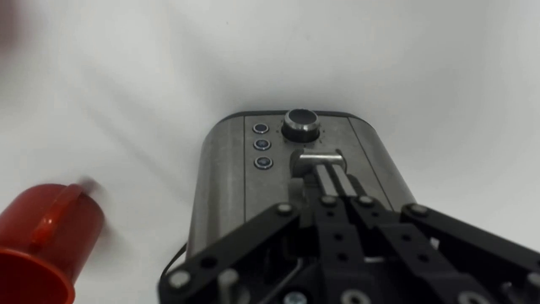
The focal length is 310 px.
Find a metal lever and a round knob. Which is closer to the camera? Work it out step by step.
Metal lever: at (319, 157), depth ~ 17.4 cm
Round knob: at (301, 125), depth ~ 19.9 cm
Compare the depths: 17.4 < 19.9
Closer to the camera: metal lever
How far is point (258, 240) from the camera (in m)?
0.101
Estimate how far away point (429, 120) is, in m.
0.269
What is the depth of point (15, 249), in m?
0.217
